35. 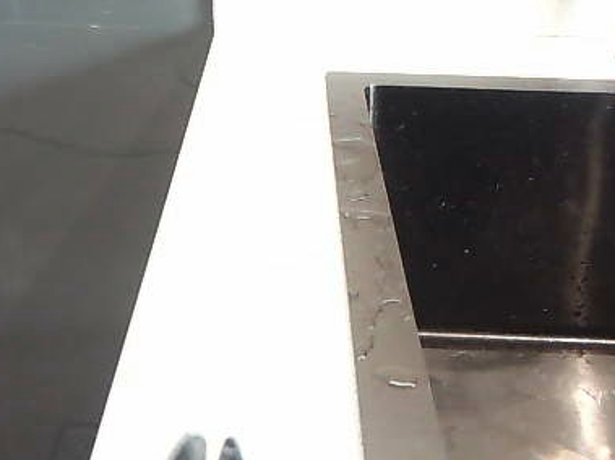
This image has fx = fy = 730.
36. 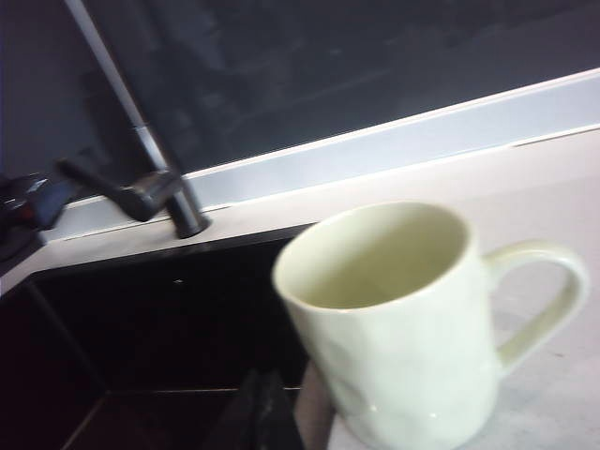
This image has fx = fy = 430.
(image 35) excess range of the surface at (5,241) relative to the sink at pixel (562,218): 7.1 inches.
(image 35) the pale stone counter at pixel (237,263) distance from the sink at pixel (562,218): 12.1 inches.
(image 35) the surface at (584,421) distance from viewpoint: 20.7 inches.
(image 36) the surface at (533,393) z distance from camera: 8.0 inches.
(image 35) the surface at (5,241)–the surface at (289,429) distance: 22.2 inches.
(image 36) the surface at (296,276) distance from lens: 7.9 inches.
